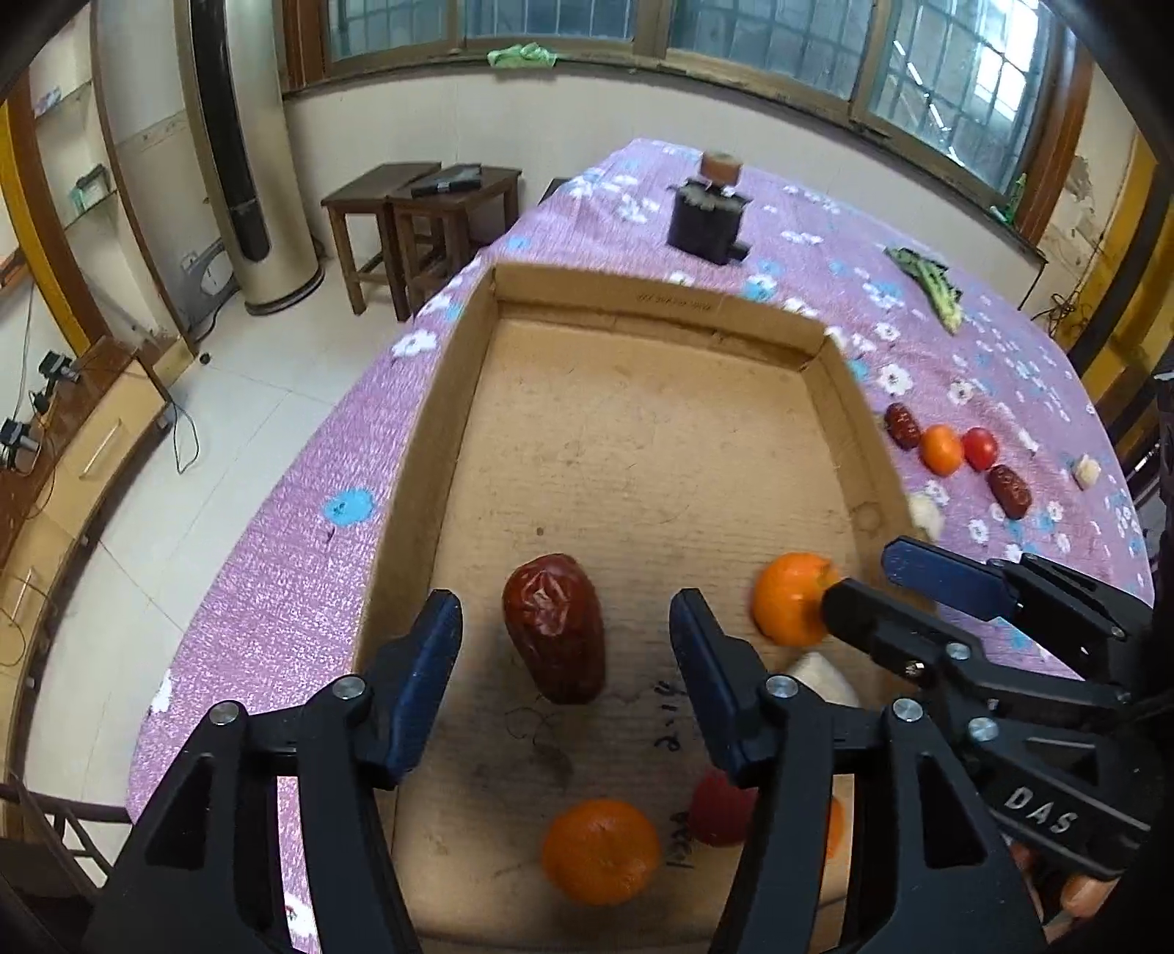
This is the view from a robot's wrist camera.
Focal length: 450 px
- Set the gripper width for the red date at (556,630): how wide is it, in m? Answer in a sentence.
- Side to side, the width of the red date at (556,630) is about 0.028 metres.
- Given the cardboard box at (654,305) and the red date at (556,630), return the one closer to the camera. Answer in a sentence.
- Comparing the cardboard box at (654,305) and the red date at (556,630), the smaller distance from the camera belongs to the red date.
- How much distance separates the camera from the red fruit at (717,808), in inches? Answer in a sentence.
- The z-distance from the camera to the red fruit at (717,808) is 4.1 inches.
